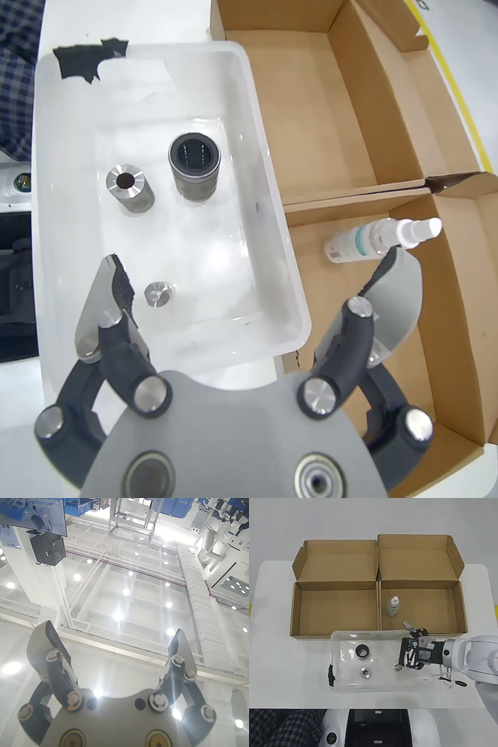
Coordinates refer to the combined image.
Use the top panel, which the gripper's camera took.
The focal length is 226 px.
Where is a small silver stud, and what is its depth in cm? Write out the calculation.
Location: (158, 293)
Edges: (154, 308), (162, 281)
Size in pixels = √((162 - 154)² + (308 - 281)²) = 28 px
Physical size ≈ 2.6 cm
Depth = focal length × physical size / size in pixels = 226 × 2.6 / 28 = 21.0 cm
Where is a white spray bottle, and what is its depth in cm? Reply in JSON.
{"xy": [376, 238], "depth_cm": 20.8}
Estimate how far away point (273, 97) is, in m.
0.323
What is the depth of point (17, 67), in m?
0.346
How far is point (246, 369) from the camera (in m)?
0.265
